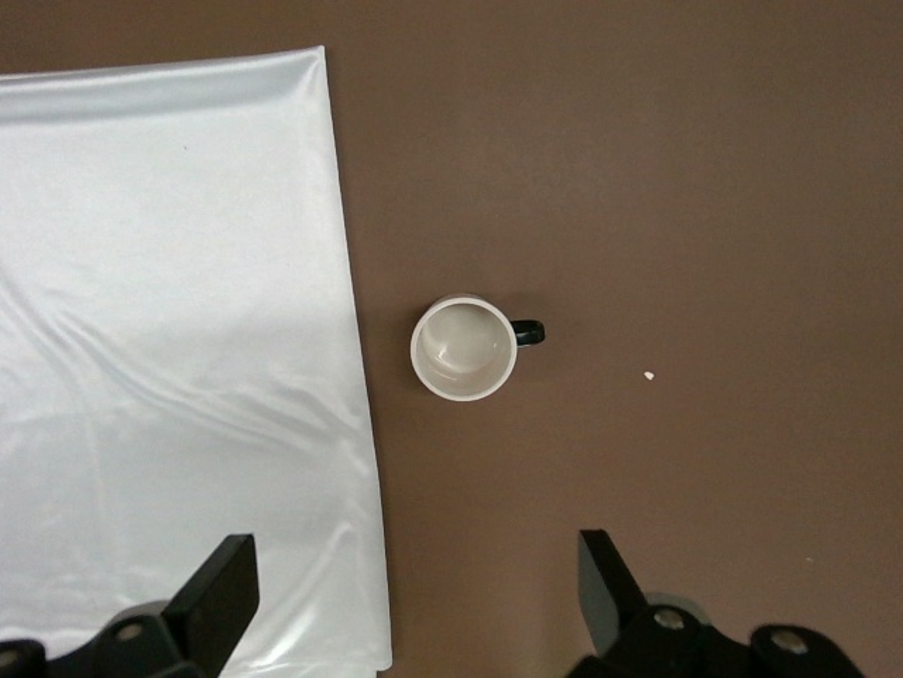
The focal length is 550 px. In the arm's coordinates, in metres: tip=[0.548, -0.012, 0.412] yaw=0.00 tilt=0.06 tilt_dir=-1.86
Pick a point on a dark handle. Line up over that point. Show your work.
Dark handle: pixel (528, 331)
Going straight down, the gripper lands at: (447, 331)
Error right in the image ~ 0.079 m
Error up in the image ~ 0.005 m
Image right, in the arm's axes = (cos(yaw), sin(yaw)) = (cos(0.00), sin(0.00)) = (1.000, 0.000)
Image up, in the arm's axes = (-sin(yaw), cos(yaw)) = (0.000, 1.000)
Move = error right * image right + error up * image up = 0.079 * (1.000, 0.000) + 0.005 * (0.000, 1.000) = (0.079, 0.005) m
New position = tip + move = (0.548, -0.012) + (0.079, 0.005) = (0.627, -0.007) m
Distance to move = sqrt(0.079**2 + 0.005**2) = 0.079 m
Lined up already (within 0.02 m)? 0.079 >= 0.02, so no
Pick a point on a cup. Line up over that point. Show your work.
Cup: pixel (466, 342)
Going straight down, the gripper lands at: (447, 331)
Error right in the image ~ 0.020 m
Error up in the image ~ -0.012 m
Image right, in the arm's axes = (cos(yaw), sin(yaw)) = (cos(0.00), sin(0.00)) = (1.000, 0.000)
Image up, in the arm's axes = (-sin(yaw), cos(yaw)) = (0.000, 1.000)
Move = error right * image right + error up * image up = 0.020 * (1.000, 0.000) + (-0.012) * (0.000, 1.000) = (0.020, -0.012) m
New position = tip + move = (0.548, -0.012) + (0.020, -0.012) = (0.568, -0.024) m
Distance to move = sqrt(0.020**2 + (-0.012)**2) = 0.023 m
Lined up already (within 0.02 m)? 0.023 >= 0.02, so no
